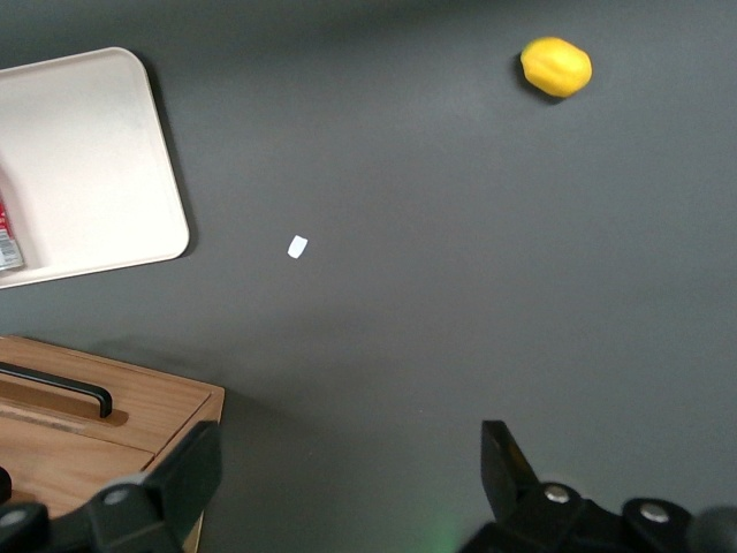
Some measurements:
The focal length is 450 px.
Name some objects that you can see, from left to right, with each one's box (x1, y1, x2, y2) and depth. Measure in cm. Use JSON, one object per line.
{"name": "white tray", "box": [0, 48, 189, 288], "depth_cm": 58.1}
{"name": "wooden drawer box", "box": [0, 336, 225, 517], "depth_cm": 45.2}
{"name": "red and white packet", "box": [0, 198, 24, 271], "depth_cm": 60.7}
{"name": "small white eraser", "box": [288, 235, 307, 259], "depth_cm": 58.5}
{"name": "yellow lemon", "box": [521, 37, 592, 98], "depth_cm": 47.5}

